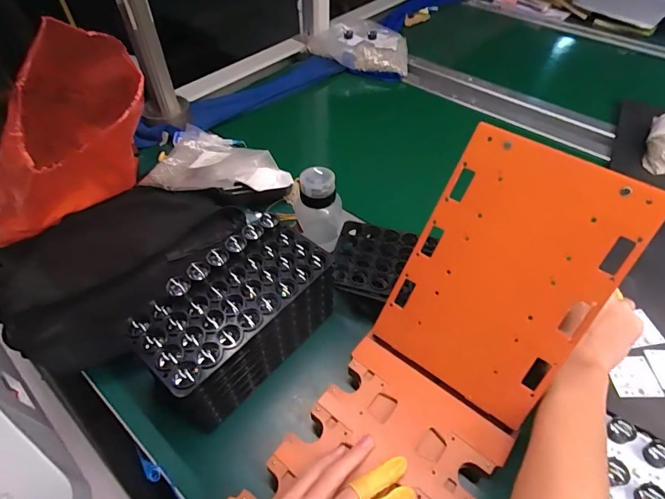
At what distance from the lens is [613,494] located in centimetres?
36.2

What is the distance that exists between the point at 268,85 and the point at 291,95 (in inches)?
2.72

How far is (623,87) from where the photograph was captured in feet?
3.56

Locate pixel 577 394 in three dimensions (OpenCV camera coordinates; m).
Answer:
(0.215, 0.128, 0.348)

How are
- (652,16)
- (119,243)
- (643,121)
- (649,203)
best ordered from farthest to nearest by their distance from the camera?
(652,16) → (643,121) → (119,243) → (649,203)

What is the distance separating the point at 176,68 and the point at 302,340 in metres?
1.18

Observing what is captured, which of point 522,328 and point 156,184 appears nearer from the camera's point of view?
point 522,328

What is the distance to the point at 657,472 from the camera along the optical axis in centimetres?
37.1

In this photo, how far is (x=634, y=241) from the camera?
30.9cm

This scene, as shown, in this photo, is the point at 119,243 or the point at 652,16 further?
the point at 652,16

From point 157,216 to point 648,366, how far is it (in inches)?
24.41

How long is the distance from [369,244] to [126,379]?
0.31 meters

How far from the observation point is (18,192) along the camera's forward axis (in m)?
0.45

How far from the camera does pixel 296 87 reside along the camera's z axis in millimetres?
832

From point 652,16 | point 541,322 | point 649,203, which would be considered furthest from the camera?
point 652,16

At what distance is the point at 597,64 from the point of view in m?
1.09

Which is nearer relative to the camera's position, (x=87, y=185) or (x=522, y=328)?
(x=522, y=328)

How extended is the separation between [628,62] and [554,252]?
1058 mm

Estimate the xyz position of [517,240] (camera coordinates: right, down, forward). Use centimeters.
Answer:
(16.4, -0.8, 35.1)

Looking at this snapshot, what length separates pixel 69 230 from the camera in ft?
1.71

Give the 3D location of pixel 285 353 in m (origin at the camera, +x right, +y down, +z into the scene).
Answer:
(-0.052, 0.115, 0.440)

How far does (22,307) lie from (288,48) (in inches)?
30.97

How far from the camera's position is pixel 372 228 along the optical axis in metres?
0.51
